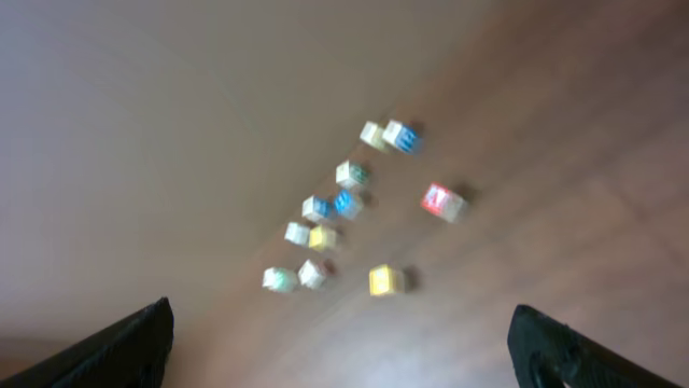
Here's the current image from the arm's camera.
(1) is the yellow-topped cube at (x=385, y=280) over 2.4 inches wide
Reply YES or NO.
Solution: NO
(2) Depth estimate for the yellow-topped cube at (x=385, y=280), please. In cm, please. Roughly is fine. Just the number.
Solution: 41
